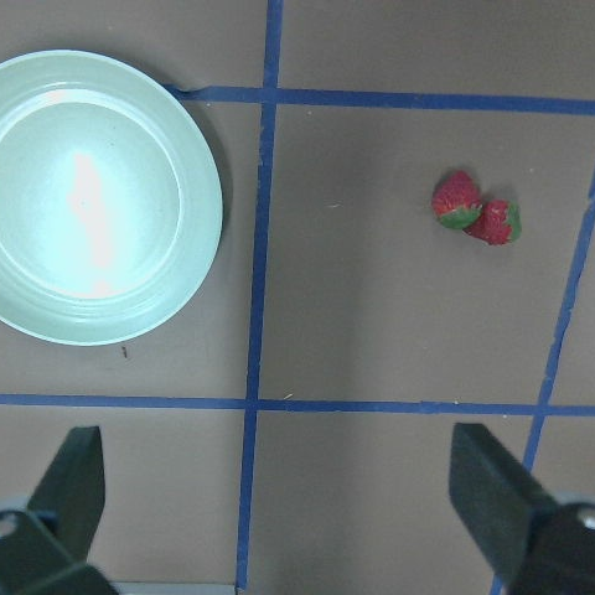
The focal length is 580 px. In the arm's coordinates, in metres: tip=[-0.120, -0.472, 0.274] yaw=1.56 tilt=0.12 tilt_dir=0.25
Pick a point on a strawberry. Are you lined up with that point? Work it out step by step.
Strawberry: pixel (456, 205)
Spot straight below the gripper: (246, 229)
Gap right in the picture ≈ 0.140 m
Gap up in the picture ≈ 0.020 m
Picture right, in the arm's axes = (cos(yaw), sin(yaw)) = (cos(1.56), sin(1.56)) = (0.011, 1.000)
Picture up, in the arm's axes = (-sin(yaw), cos(yaw)) = (-1.000, 0.011)
Move = gap right * picture right + gap up * picture up = 0.140 * (0.011, 1.000) + 0.020 * (-1.000, 0.011) = (-0.018, 0.140) m
New position = tip + move = (-0.120, -0.472) + (-0.018, 0.140) = (-0.138, -0.332) m
Distance to move = sqrt((-0.018)^2 + 0.140^2) = 0.141 m
Lined up (within 0.02 m)? 0.141 >= 0.02, so no
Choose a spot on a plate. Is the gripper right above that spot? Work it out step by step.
Plate: pixel (73, 189)
Spot straight below the gripper: (246, 229)
Gap right in the picture ≈ -0.119 m
Gap up in the picture ≈ 0.033 m
Picture right, in the arm's axes = (cos(yaw), sin(yaw)) = (cos(1.56), sin(1.56)) = (0.011, 1.000)
Picture up, in the arm's axes = (-sin(yaw), cos(yaw)) = (-1.000, 0.011)
Move = gap right * picture right + gap up * picture up = -0.119 * (0.011, 1.000) + 0.033 * (-1.000, 0.011) = (-0.034, -0.119) m
New position = tip + move = (-0.120, -0.472) + (-0.034, -0.119) = (-0.154, -0.591) m
Distance to move = sqrt((-0.034)^2 + (-0.119)^2) = 0.124 m
Lined up (within 0.02 m)? 0.124 >= 0.02, so no
